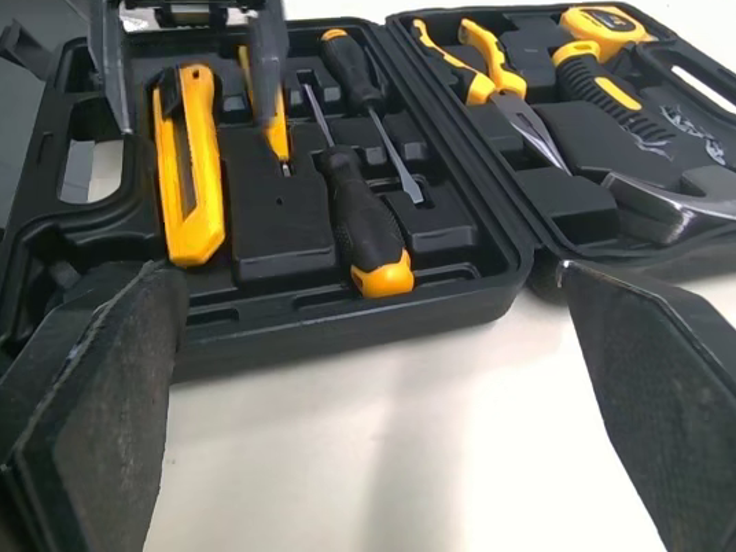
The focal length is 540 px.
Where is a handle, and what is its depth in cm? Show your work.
Location: (365, 230)
Endpoints: (336, 233), (389, 212)
Span in pixels = √((389 - 336)² + (233 - 212)²) = 57 px
True span ≈ 2.2 cm
Distance = focal length × true span / span in pixels = 540 × 2.2 / 57 = 20.8 cm
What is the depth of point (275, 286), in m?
0.197
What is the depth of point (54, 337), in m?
0.066
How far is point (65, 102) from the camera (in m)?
0.251
